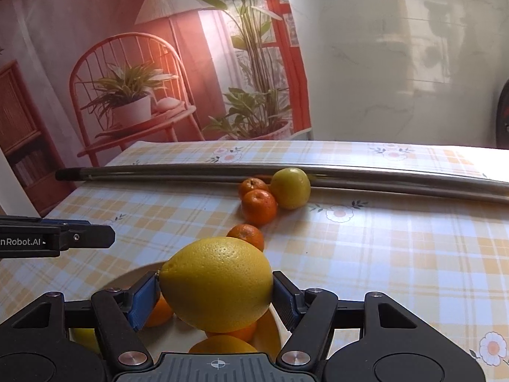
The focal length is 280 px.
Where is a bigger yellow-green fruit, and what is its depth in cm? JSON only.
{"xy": [216, 283], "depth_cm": 12.1}
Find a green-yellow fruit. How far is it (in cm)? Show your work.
Location: (290, 184)
Edges: (282, 169), (299, 207)
Apparent size = sqrt((299 - 282)^2 + (207 - 169)^2) = 42 px
Real size ≈ 4.5 cm
Distance = focal length * real size / apparent size = 280 * 4.5 / 42 = 30.0 cm
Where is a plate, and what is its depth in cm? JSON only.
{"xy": [175, 336], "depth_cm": 21.5}
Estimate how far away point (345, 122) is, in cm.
123.1
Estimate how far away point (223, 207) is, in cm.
35.1
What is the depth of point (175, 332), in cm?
21.9
